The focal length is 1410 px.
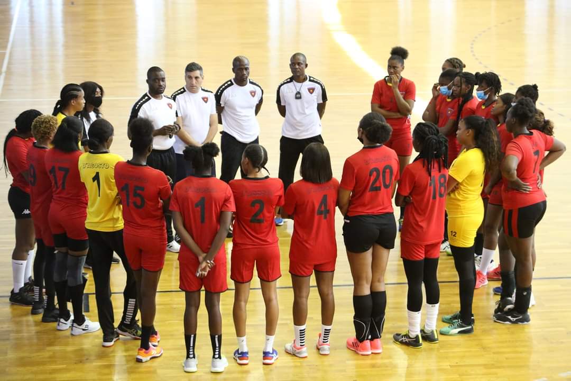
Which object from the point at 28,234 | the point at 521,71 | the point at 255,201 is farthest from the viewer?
the point at 521,71

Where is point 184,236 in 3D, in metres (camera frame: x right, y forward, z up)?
(-0.71, 9.96, -0.32)

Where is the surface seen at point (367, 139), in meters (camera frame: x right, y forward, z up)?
(0.60, 10.38, 0.37)

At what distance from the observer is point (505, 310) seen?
12172 mm

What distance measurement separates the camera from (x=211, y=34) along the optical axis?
3531 centimetres

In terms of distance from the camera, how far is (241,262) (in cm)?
1024

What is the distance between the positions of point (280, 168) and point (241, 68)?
5.27ft

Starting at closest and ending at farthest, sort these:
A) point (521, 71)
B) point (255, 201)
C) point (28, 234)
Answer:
point (255, 201) < point (28, 234) < point (521, 71)

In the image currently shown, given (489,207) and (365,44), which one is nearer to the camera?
(489,207)

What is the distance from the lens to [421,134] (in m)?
10.5

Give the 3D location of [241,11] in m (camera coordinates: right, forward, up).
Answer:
(-1.23, 39.37, 4.97)

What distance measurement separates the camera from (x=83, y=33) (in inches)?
1388

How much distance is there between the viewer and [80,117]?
1352 centimetres

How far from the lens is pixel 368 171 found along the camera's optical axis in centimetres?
1025

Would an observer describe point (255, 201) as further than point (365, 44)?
No

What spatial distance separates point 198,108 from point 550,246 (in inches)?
160

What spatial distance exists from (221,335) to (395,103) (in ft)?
18.3

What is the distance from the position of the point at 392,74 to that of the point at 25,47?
1883cm

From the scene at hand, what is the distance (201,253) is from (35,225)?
2358 mm

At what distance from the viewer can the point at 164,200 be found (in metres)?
10.1

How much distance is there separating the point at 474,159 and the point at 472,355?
1.52 metres

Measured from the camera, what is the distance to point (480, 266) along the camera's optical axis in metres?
13.2

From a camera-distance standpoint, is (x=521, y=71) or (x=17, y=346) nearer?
(x=17, y=346)
